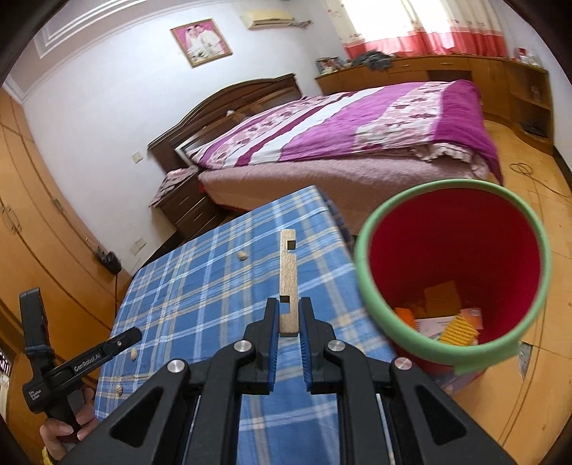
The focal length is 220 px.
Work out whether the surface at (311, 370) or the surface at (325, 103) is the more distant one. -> The surface at (325, 103).
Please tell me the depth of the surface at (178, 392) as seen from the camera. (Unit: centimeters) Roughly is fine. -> Roughly 5 centimetres.
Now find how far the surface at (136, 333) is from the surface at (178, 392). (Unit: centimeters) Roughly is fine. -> Roughly 22 centimetres.
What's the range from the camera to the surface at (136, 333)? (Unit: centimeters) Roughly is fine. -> Roughly 20 centimetres.
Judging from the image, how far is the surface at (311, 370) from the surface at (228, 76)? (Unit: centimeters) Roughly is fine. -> Roughly 275 centimetres.
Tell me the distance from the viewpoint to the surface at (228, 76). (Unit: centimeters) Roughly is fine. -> Roughly 185 centimetres.
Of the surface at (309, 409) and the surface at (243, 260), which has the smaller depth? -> The surface at (309, 409).
